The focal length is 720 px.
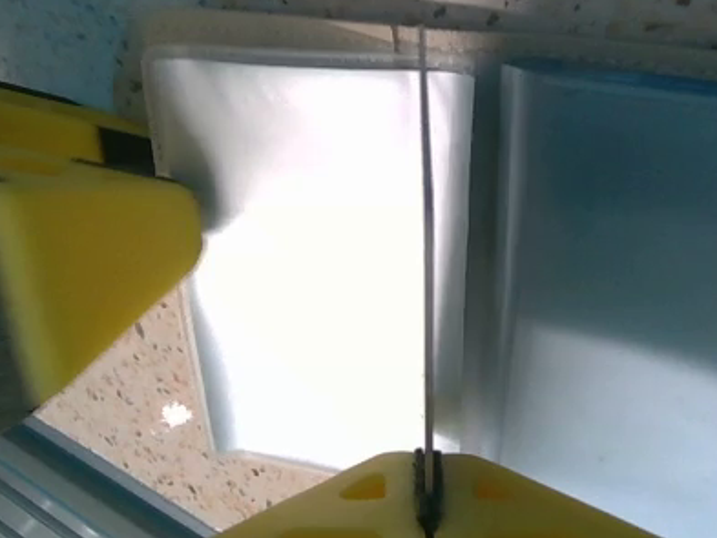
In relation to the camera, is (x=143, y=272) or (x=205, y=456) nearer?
(x=143, y=272)

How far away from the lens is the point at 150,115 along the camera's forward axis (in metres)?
0.15

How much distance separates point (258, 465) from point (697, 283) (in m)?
0.13

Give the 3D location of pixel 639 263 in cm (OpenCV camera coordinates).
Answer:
(4.5, -0.1, 11.2)

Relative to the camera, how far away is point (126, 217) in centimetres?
11.9

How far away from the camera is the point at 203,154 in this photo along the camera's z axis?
14.9cm

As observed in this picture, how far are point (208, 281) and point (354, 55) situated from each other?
65mm

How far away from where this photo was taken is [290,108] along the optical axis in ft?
0.44

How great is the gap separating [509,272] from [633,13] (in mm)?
47

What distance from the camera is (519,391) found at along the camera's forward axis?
0.445 ft

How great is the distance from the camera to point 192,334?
0.18 meters

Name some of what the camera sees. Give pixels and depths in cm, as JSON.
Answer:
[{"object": "card holder", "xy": [309, 256], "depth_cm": 14.8}]

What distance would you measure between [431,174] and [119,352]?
13.8 cm

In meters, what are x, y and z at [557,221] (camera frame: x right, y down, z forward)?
(0.033, -0.008, 0.117)

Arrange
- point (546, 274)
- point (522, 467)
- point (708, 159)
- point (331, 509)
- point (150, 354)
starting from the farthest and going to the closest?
1. point (150, 354)
2. point (522, 467)
3. point (546, 274)
4. point (708, 159)
5. point (331, 509)

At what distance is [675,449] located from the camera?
0.398 ft

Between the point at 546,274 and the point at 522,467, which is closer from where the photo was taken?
the point at 546,274

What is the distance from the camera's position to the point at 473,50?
117mm
